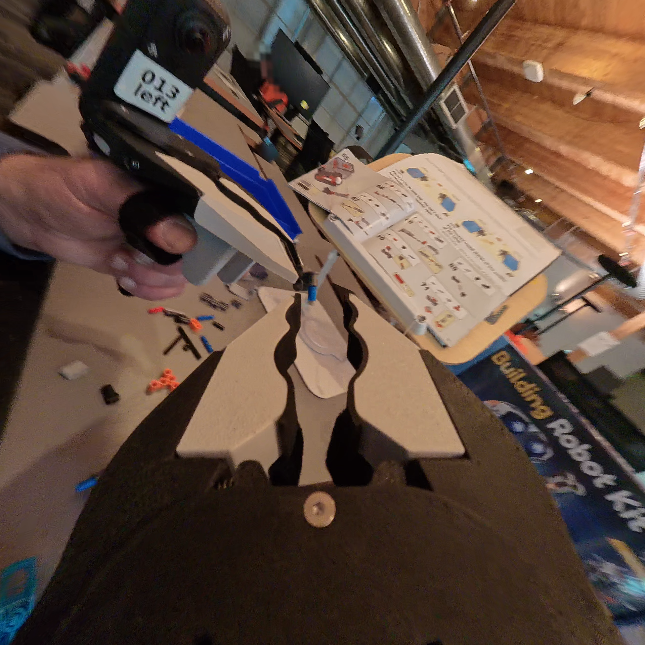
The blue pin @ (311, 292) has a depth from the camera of 0.16m.
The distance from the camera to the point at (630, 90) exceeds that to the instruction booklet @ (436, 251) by 2.16m.
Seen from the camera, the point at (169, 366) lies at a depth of 0.28m.
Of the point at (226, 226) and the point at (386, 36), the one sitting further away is the point at (386, 36).
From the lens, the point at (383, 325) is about 0.11m away.
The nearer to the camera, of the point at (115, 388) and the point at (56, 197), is the point at (56, 197).
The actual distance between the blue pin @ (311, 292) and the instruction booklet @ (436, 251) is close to 0.31m.
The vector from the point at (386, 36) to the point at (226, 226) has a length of 6.56m.
